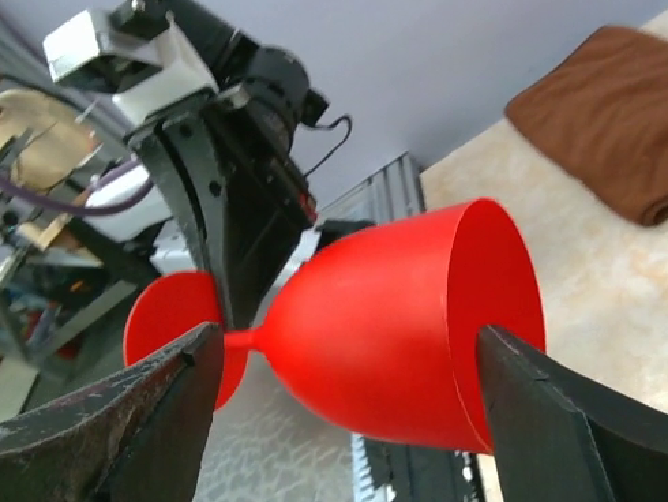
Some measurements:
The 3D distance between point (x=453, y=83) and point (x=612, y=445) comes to 73.7 centimetres.
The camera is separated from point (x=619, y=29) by 62.0 centimetres.
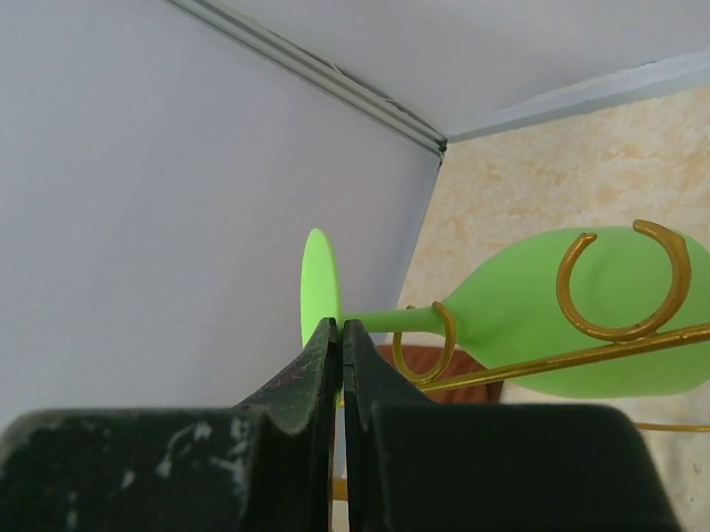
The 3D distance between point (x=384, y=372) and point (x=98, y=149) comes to 64.4 centimetres.
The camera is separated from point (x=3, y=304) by 55.8 centimetres.
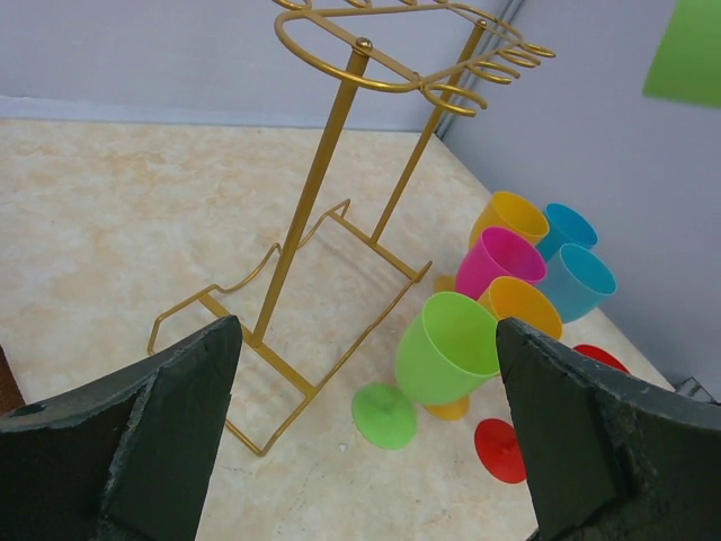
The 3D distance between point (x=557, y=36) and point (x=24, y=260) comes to 92.0 centimetres.
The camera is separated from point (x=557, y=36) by 83.1 centimetres.
